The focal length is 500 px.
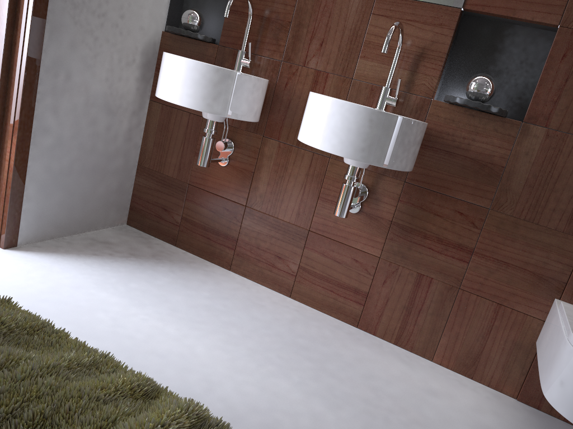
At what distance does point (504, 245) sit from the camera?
5.80 feet

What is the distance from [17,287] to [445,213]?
152cm

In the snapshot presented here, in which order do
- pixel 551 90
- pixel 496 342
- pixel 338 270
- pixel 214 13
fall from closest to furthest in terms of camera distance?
pixel 551 90
pixel 496 342
pixel 338 270
pixel 214 13

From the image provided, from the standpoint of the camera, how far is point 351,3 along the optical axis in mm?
1889

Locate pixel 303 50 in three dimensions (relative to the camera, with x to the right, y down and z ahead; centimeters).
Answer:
(7, -66, 199)

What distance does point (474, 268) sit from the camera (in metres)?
1.82

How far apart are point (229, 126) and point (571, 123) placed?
4.29 feet

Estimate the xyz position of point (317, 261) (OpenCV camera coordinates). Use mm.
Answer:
(130, 198, 2083)

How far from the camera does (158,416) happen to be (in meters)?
0.52

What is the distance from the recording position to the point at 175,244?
2.39m

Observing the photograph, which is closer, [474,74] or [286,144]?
[474,74]

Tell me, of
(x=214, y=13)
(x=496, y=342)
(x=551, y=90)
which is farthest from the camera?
(x=214, y=13)

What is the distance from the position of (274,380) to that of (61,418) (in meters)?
1.12

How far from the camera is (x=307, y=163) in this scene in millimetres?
2047

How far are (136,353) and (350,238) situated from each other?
0.94m

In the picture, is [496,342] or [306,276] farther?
[306,276]

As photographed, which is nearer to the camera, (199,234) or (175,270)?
(175,270)

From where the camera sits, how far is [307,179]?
205cm

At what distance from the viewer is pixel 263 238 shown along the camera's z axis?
218cm

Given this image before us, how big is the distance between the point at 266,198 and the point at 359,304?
0.59m

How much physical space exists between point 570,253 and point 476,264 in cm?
30

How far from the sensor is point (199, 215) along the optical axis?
2.31m

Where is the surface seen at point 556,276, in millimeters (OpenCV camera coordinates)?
(930, 213, 1709)
